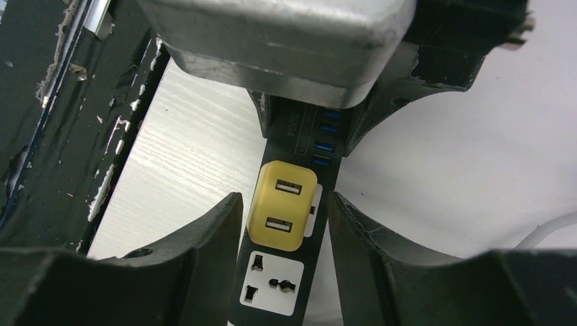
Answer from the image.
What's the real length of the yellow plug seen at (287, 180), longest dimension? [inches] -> 1.6 in
